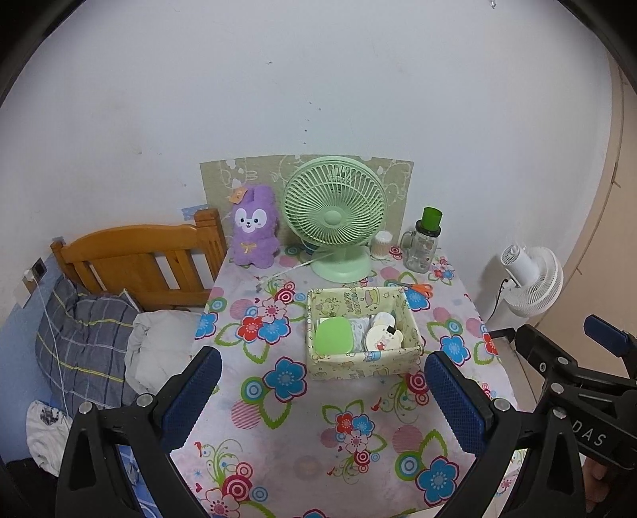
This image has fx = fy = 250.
dist the spot at pixel (180, 205) to the spot at pixel (517, 240) (cm)? Number only.

127.5

dist the spot at pixel (350, 413) to the spot at pixel (436, 145) (cm)? Number only.

69.5

dist the spot at pixel (331, 286) to the spot at pixel (376, 262) (cm)? Number only.

16.9

Let me know the depth of the spot at pixel (350, 413). (Unit: cm) Number only.

38.8

What's the range from the camera to the spot at pixel (376, 262) (cm)? Number only.

70.5

how far behind the spot at pixel (436, 145), depth-wise, is the spot at pixel (517, 240) (cm)? Number only.

22.0

